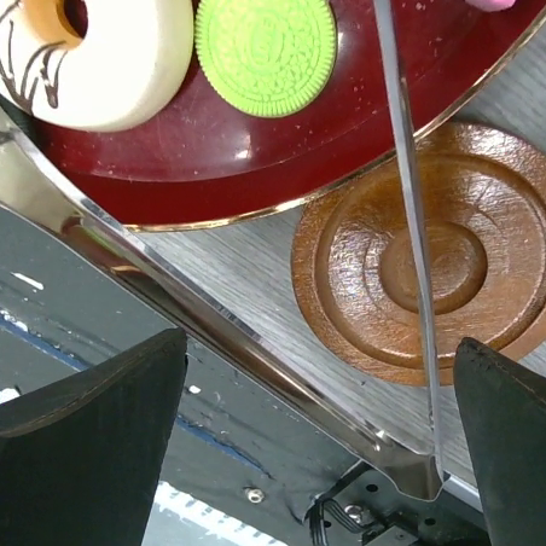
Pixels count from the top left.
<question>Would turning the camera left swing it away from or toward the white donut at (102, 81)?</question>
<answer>toward</answer>
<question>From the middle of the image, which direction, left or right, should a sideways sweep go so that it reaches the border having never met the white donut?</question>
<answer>right</answer>
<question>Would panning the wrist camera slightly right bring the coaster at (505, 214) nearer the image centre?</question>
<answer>yes</answer>
